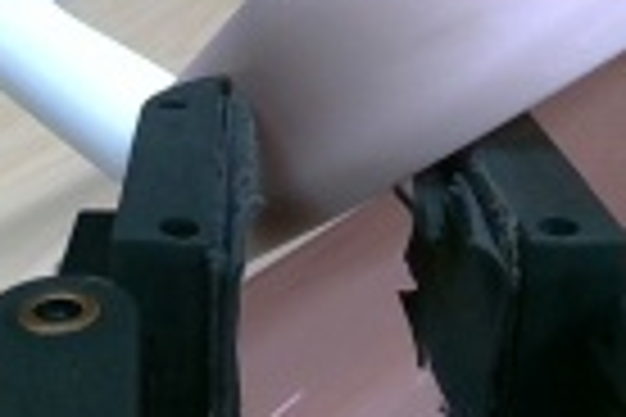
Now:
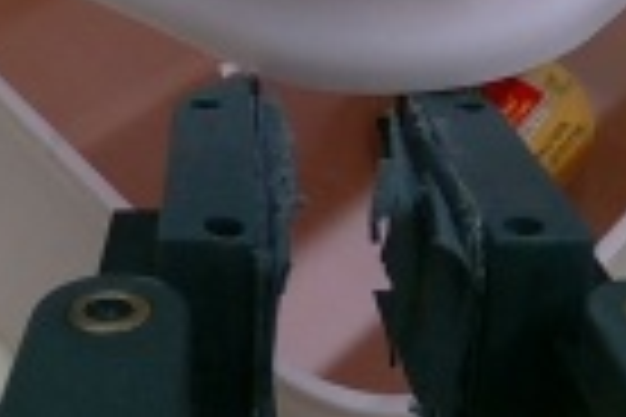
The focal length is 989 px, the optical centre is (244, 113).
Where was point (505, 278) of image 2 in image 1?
on the gripper
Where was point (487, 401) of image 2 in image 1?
on the gripper
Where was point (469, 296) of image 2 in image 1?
on the gripper
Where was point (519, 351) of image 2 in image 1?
on the gripper
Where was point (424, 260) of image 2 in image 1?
on the gripper
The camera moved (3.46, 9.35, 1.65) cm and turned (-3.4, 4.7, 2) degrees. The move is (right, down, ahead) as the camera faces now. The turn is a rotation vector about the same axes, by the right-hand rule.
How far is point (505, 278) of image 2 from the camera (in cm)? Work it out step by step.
In image 1: it moves with the camera, so can't triangulate
Depth by eye ≈ 7.5 cm
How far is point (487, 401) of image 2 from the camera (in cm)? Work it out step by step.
In image 1: it moves with the camera, so can't triangulate
Depth by eye ≈ 7.8 cm
